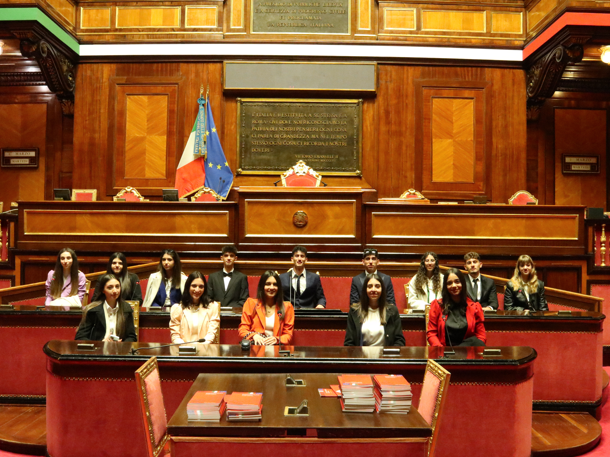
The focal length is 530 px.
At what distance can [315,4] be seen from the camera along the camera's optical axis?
8.34 metres

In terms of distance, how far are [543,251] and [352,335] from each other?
3536 mm

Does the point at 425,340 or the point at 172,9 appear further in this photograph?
the point at 172,9

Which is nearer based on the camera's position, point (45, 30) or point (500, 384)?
point (500, 384)

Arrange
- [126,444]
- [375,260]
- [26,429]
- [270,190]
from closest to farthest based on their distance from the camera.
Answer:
1. [126,444]
2. [26,429]
3. [375,260]
4. [270,190]

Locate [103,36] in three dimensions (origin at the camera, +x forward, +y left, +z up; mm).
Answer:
(8204, 3114, 2959)

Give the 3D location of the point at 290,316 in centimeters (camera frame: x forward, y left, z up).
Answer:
(398, 11, -66)

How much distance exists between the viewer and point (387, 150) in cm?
832

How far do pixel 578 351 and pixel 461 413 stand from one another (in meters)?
1.73

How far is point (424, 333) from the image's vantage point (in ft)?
13.8

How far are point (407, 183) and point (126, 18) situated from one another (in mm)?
5044

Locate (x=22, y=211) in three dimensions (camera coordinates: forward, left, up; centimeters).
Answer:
(620, 335, 20)

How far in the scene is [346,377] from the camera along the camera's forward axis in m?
2.39

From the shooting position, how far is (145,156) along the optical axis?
8.14 metres

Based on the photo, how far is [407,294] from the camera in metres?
5.33

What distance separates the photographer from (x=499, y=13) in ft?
27.7

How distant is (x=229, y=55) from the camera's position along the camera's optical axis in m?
8.23

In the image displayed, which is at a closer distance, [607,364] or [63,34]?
[607,364]

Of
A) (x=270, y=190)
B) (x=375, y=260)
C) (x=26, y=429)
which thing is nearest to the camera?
(x=26, y=429)

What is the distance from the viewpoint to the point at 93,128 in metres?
8.16

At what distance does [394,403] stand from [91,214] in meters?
5.02

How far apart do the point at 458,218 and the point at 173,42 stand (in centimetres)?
512

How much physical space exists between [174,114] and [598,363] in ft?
21.3
